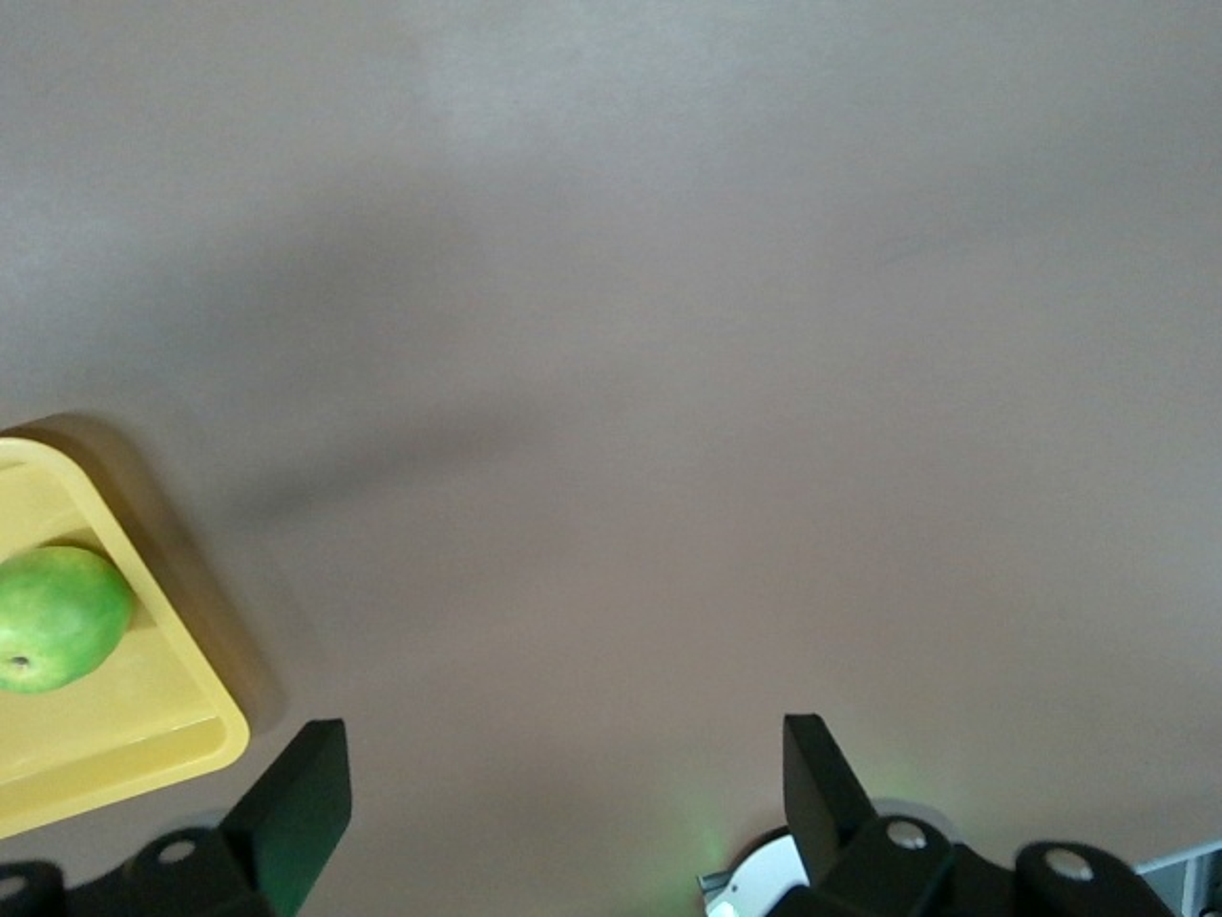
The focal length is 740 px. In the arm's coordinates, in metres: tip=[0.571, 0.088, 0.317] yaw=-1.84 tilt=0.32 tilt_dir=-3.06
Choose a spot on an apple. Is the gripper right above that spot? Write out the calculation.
Apple: pixel (62, 616)
Going straight down, the gripper lands at: (530, 348)
Error right in the image: about -0.274 m
Error up in the image: about -0.124 m
Image right, in the arm's axes = (cos(yaw), sin(yaw)) = (cos(-1.84), sin(-1.84)) = (-0.266, -0.964)
Image up, in the arm's axes = (-sin(yaw), cos(yaw)) = (0.964, -0.266)
Move = error right * image right + error up * image up = -0.274 * (-0.266, -0.964) + (-0.124) * (0.964, -0.266) = (-0.047, 0.297) m
New position = tip + move = (0.571, 0.088) + (-0.047, 0.297) = (0.524, 0.385) m
Length of the move = sqrt((-0.047)^2 + 0.297^2) = 0.301 m
Lined up (within 0.02 m)? 0.301 >= 0.02, so no
